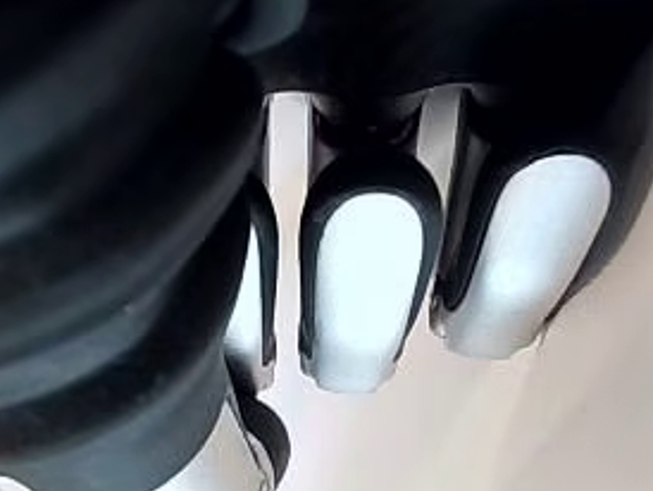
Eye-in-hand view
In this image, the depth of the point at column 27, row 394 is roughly 62 mm.
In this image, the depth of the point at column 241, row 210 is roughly 72 mm.
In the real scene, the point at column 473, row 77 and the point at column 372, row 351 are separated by 36 mm, point to point.
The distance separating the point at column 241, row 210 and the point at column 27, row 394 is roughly 27 mm.
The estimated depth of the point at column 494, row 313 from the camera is 98 mm.
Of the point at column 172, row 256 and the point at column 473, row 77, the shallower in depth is the point at column 172, row 256.
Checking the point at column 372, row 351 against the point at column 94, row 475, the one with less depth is the point at column 94, row 475.
